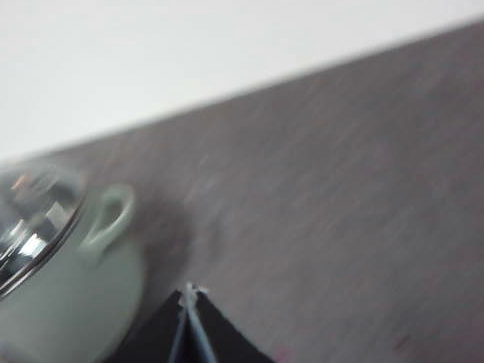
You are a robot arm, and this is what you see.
Input: How much more must the gripper move forward for its fingers to be level with the lid at (2, 241) in cm? Roughly is fine.
Output: About 32 cm, forward only.
Input: left or right of the gripper, the lid at (2, 241)?
Output: I'm going with left.
